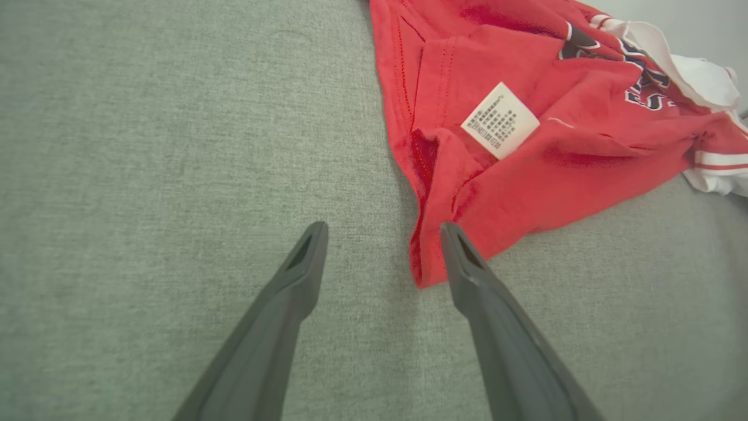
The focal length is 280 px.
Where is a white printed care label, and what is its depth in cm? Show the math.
Pixel: (500, 119)
Edge pixels: (480, 103), (521, 142)
Apparent span = sqrt((521 - 480)**2 + (142 - 103)**2) = 57 px
Actual span ~ 2.8 cm
Distance from the camera = focal length * actual span / apparent span = 280 * 2.8 / 57 = 13.8 cm
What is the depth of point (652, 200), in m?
0.193
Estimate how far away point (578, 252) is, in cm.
15.6
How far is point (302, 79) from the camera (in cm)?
14.3
